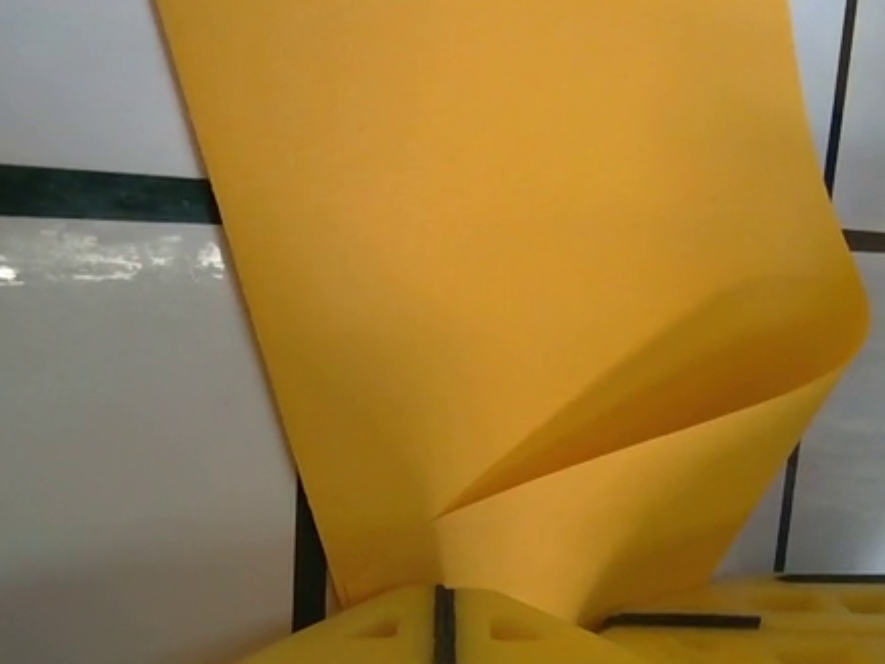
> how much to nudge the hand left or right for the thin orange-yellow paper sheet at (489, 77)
right: 5 mm
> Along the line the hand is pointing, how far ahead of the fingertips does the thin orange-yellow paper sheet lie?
24 mm
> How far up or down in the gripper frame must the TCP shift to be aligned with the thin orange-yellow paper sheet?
up: 58 mm
